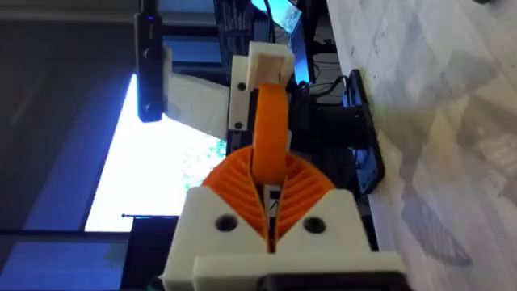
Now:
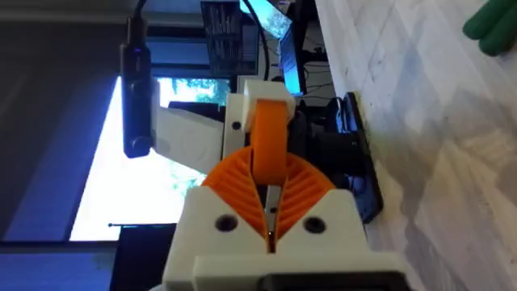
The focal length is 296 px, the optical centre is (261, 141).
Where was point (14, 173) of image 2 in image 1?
[33, 165]
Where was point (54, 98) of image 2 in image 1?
[71, 94]
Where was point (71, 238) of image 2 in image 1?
[86, 229]
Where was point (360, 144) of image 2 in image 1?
[364, 116]
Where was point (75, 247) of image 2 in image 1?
[89, 238]
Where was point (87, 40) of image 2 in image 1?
[103, 38]
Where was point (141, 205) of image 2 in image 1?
[153, 199]
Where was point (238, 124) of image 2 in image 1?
[243, 85]
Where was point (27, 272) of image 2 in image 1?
[44, 261]
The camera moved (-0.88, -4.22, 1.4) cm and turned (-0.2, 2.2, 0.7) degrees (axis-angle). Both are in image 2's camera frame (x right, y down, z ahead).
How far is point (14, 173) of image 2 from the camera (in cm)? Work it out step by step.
In image 1: (33, 165)
Lens distortion: small
Without the rotation = (33, 165) rotated by (0.2, -2.2, -0.7) degrees = (15, 168)
Parallax in y = 168 − 173 = -5 px, too small to triangulate
Depth by eye ≈ 256.0 cm
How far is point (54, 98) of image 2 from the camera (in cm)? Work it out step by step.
In image 1: (71, 94)
Lens distortion: small
Without the rotation = (71, 94) rotated by (0.2, -2.2, -0.7) degrees = (54, 94)
Parallax in y = 94 − 98 = -4 px, too small to triangulate
Depth by eye ≈ 303.5 cm
